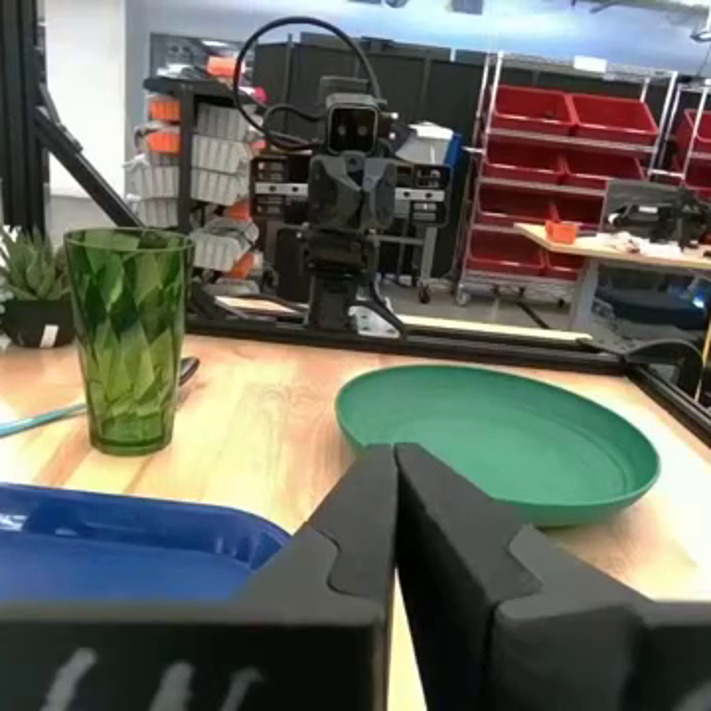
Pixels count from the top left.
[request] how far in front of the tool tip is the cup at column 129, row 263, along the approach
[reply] The cup at column 129, row 263 is 0.322 m ahead.
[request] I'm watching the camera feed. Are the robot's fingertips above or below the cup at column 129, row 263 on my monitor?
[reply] The robot's fingertips appear below the cup at column 129, row 263 in the picture.
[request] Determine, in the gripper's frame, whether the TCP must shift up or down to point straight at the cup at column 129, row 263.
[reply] Go down.
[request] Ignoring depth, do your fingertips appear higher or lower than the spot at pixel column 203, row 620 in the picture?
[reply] In the picture, the fingertips appear higher than the spot at pixel column 203, row 620.
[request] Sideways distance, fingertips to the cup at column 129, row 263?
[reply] Close to 0.142 m left.
